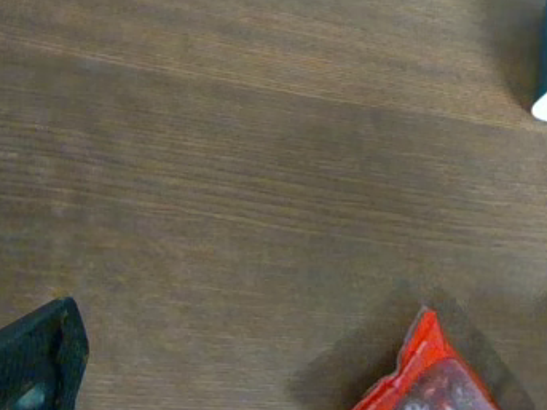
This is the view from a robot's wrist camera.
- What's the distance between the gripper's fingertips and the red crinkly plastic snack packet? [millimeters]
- Around 272 mm, I'd say.
